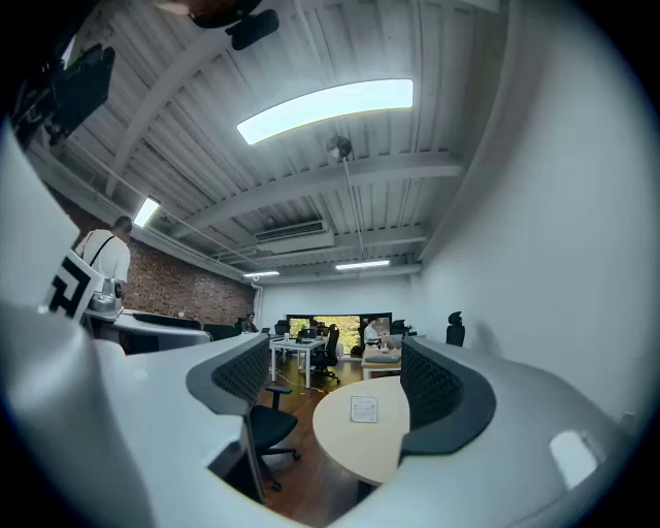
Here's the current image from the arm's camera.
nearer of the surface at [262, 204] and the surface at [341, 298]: the surface at [262, 204]
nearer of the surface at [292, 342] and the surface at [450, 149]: the surface at [450, 149]
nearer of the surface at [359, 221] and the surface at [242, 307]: the surface at [359, 221]
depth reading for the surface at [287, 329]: 14.8 ft
